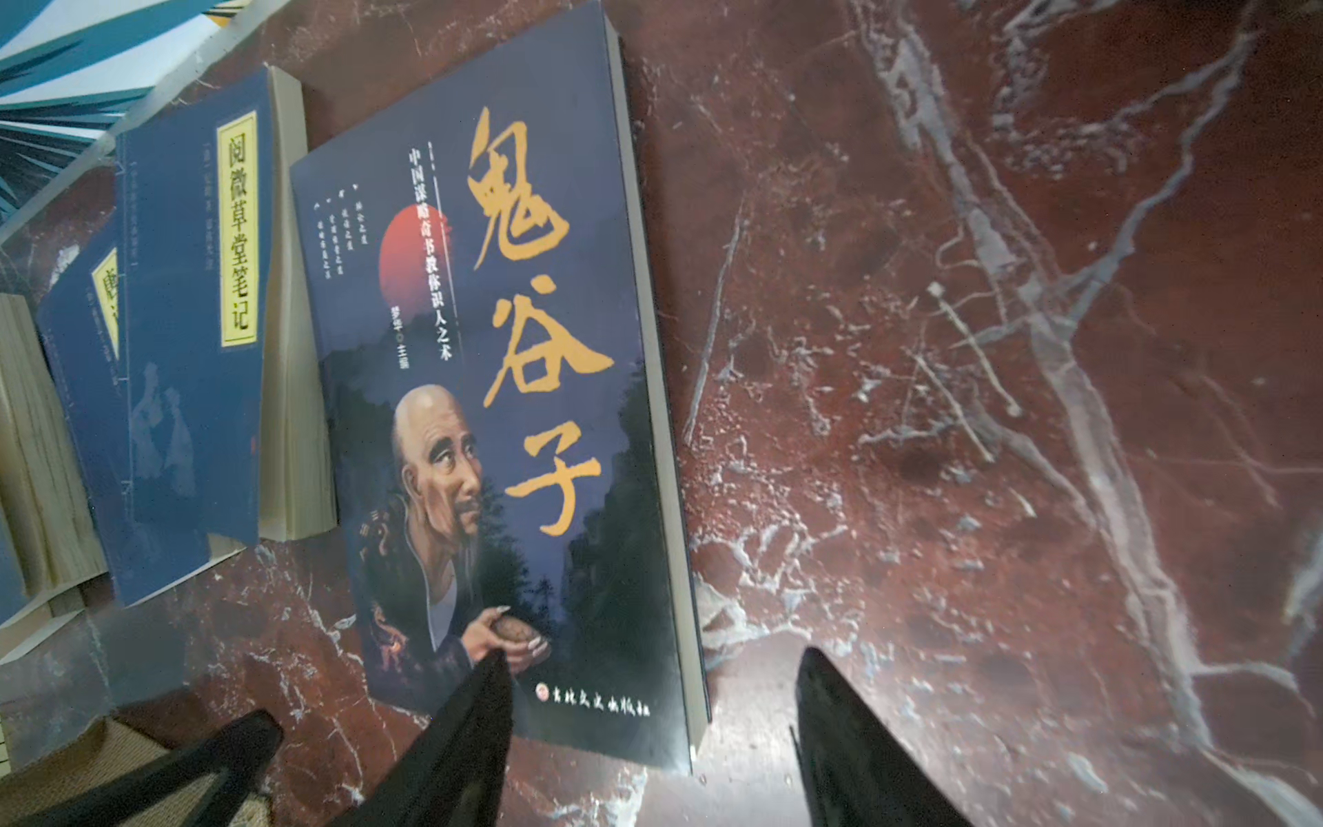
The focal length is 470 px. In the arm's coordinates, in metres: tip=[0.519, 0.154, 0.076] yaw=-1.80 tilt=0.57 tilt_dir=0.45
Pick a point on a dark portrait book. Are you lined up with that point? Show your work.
Dark portrait book: at (470, 216)
Where the gripper would land: (719, 571)
Offset right in the picture ≈ -0.082 m
Offset up in the picture ≈ 0.108 m
Picture right, in the arm's axes = (cos(yaw), sin(yaw)) = (cos(-1.80), sin(-1.80)) = (-0.227, -0.974)
Picture up, in the arm's axes = (-sin(yaw), cos(yaw)) = (0.974, -0.227)
Move = offset right × picture right + offset up × picture up = -0.082 × (-0.227, -0.974) + 0.108 × (0.974, -0.227) = (0.124, 0.055) m
New position = tip + move = (0.519, 0.154) + (0.124, 0.055) = (0.643, 0.209) m
Distance to move = √(0.124² + 0.055²) = 0.136 m
Lined up (within 0.02 m)? 0.136 ≥ 0.02, so no
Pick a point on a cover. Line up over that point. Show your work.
Cover: at (195, 159)
Where the gripper would land: (719, 571)
Offset right in the picture ≈ -0.247 m
Offset up in the picture ≈ 0.154 m
Picture right, in the arm's axes = (cos(yaw), sin(yaw)) = (cos(-1.80), sin(-1.80)) = (-0.227, -0.974)
Picture up, in the arm's axes = (-sin(yaw), cos(yaw)) = (0.974, -0.227)
Move = offset right × picture right + offset up × picture up = -0.247 × (-0.227, -0.974) + 0.154 × (0.974, -0.227) = (0.206, 0.206) m
New position = tip + move = (0.519, 0.154) + (0.206, 0.206) = (0.725, 0.360) m
Distance to move = √(0.206² + 0.206²) = 0.291 m
Lined up before moving (within 0.02 m)? 0.291 ≥ 0.02, so no
